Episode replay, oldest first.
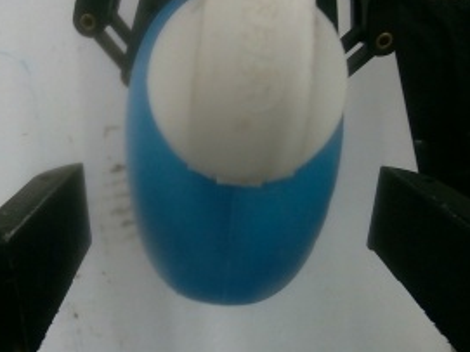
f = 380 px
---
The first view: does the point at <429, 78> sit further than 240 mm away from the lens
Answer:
Yes.
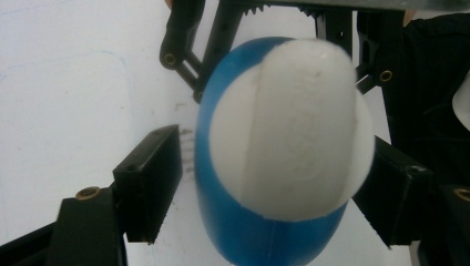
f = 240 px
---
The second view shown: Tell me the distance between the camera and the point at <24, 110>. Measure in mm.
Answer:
It's roughly 300 mm from the lens.
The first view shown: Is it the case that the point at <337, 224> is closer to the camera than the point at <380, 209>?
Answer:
No.
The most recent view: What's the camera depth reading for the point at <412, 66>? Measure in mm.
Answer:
367 mm, roughly.
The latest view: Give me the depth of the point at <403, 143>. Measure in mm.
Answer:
397 mm or so.
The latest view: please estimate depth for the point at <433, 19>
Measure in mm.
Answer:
About 377 mm.
